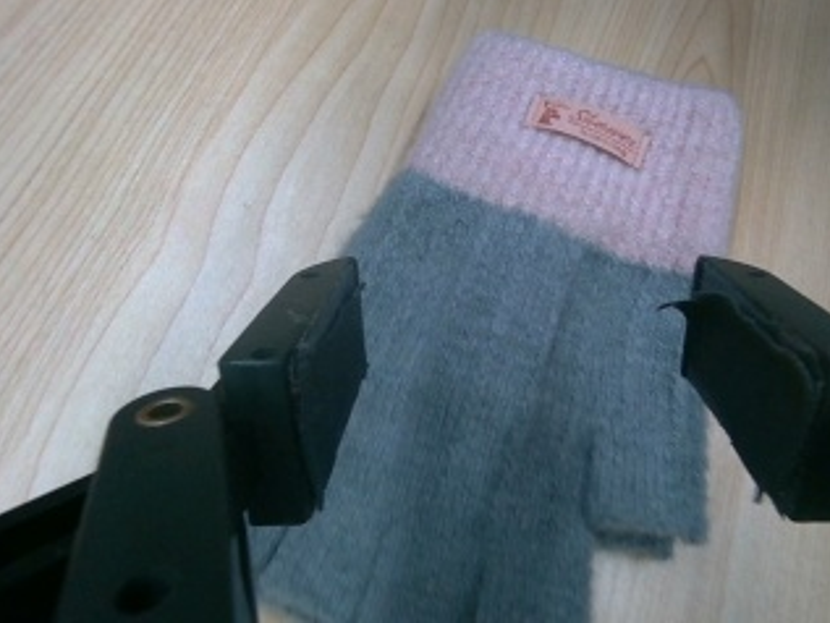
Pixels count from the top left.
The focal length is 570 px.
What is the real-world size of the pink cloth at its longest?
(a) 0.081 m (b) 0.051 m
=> a
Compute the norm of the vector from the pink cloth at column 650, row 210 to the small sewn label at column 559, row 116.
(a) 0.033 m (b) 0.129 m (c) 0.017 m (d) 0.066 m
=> a
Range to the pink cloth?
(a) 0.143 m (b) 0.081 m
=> a
